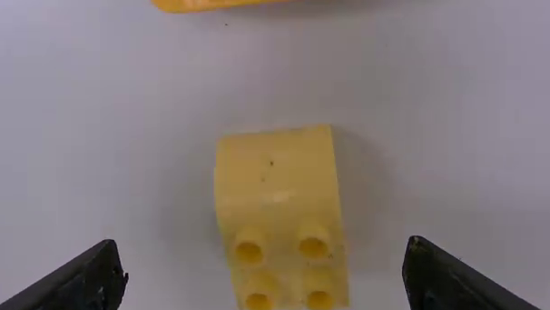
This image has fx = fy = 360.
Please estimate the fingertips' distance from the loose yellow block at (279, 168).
Approx. 28 mm
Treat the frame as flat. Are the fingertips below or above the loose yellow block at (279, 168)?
Below
